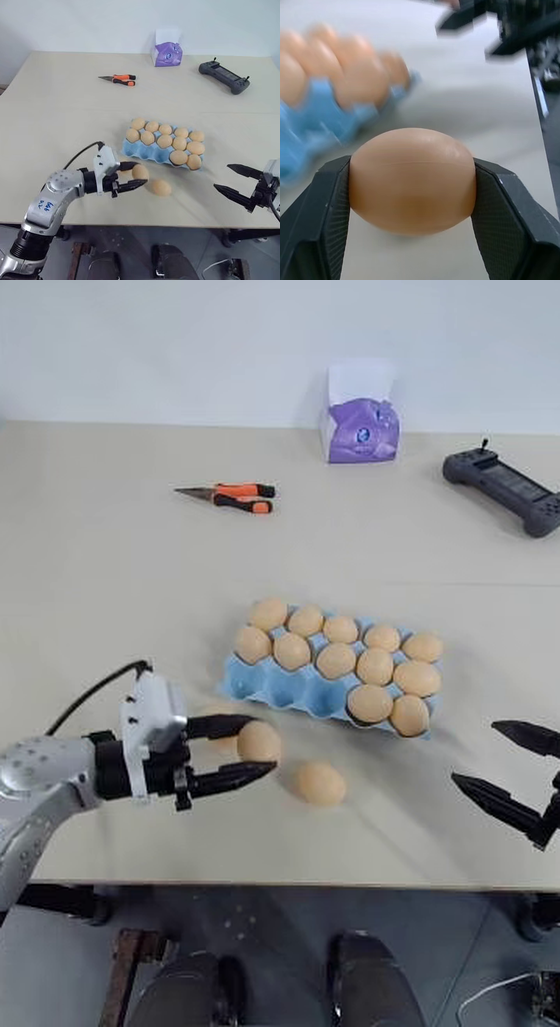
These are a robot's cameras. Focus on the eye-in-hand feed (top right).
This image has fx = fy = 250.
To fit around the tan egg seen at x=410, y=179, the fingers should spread 1.8 in.
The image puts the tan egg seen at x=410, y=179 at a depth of 3.3 in.
